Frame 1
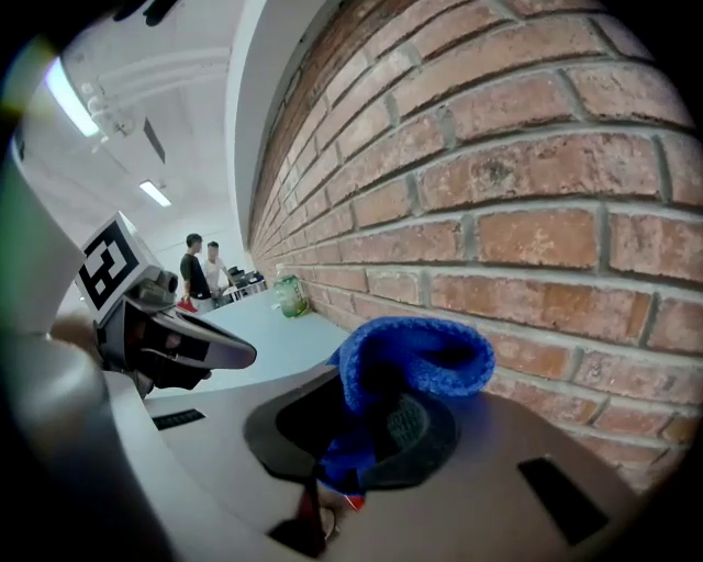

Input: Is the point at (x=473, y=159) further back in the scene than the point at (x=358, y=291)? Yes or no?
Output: No
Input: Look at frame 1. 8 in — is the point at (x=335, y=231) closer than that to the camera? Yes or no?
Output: No
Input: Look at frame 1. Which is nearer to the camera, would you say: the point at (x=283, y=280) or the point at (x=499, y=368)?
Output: The point at (x=499, y=368)
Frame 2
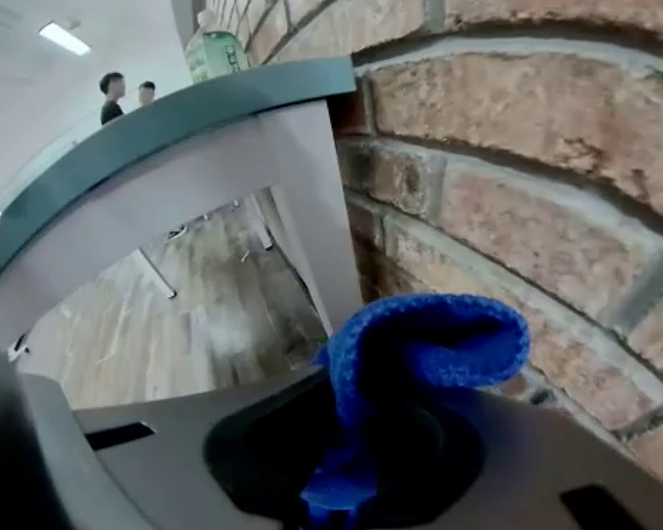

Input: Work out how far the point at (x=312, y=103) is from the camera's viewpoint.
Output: 5.1 in
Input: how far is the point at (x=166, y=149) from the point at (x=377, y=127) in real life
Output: 5.6 in
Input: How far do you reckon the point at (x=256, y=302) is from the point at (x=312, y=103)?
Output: 41.1 in
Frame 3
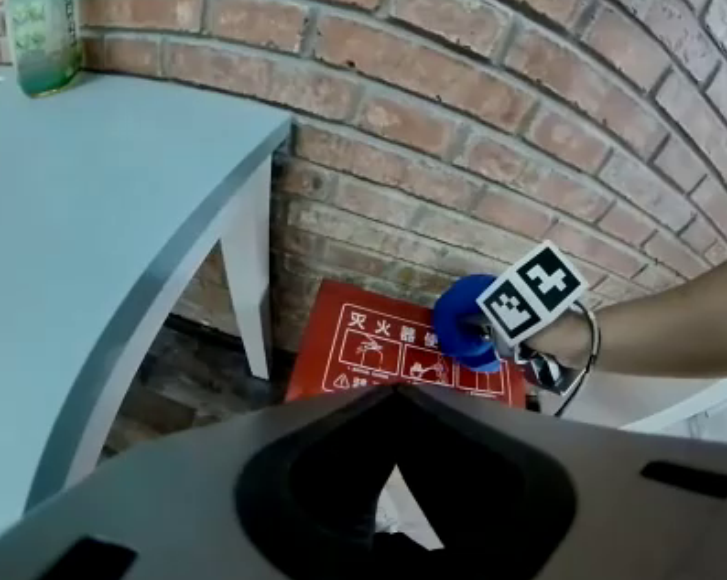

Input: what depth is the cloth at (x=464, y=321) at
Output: 14.7 in
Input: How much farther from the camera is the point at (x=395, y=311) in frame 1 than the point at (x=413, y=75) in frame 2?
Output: 6.9 in
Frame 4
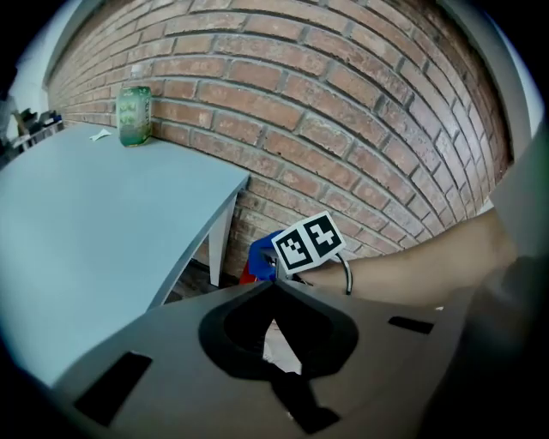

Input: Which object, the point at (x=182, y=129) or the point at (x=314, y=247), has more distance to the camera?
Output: The point at (x=182, y=129)
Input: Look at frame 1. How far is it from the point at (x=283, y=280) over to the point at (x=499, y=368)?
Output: 23.9 in
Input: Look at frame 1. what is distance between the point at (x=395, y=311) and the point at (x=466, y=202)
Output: 7.4 in
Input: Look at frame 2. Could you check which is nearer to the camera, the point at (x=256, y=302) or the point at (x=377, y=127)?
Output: The point at (x=377, y=127)
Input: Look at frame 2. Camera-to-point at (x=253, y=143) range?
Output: 5.0 in
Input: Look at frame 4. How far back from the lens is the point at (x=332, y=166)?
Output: 10.6 in
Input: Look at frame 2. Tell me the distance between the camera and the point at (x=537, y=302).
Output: 3.5 in
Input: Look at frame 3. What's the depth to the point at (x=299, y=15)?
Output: 7.5 in
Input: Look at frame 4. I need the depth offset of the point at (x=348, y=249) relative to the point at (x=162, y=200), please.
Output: 10.8 in
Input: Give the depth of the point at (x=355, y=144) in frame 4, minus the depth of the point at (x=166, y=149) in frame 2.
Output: 4.9 in
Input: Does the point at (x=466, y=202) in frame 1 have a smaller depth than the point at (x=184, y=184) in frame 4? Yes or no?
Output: Yes
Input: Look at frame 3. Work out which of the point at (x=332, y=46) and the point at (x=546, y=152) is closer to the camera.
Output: The point at (x=332, y=46)
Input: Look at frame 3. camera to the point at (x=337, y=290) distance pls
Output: 16.5 in
